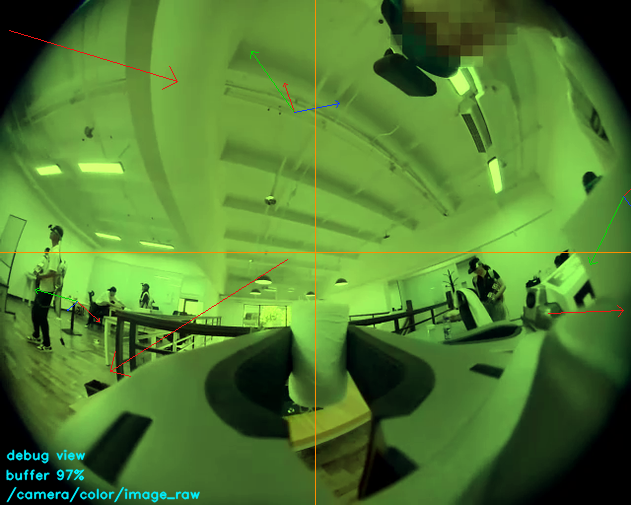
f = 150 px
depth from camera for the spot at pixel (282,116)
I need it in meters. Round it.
1.6

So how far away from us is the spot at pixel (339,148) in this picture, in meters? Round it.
2.2

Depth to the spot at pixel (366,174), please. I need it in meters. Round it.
2.7

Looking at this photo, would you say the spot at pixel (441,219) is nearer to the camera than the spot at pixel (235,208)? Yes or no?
no

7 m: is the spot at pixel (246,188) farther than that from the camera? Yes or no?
no

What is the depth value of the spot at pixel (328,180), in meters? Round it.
2.8

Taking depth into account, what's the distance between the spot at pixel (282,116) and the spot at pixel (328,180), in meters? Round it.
1.5

